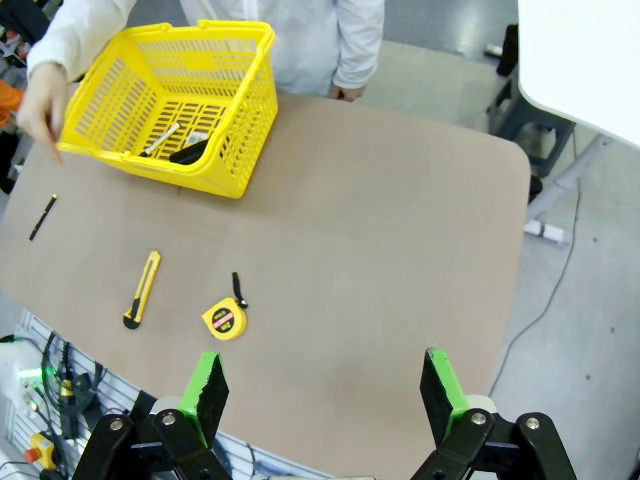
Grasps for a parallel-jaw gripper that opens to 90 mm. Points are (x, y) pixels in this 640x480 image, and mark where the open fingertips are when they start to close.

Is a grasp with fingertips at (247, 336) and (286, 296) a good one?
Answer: No

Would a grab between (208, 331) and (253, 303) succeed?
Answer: Yes

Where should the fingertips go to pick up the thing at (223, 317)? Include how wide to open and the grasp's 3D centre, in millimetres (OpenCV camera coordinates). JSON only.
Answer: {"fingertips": [[228, 346], [235, 292]], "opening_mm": 85, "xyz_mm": [-138, 108, 547]}

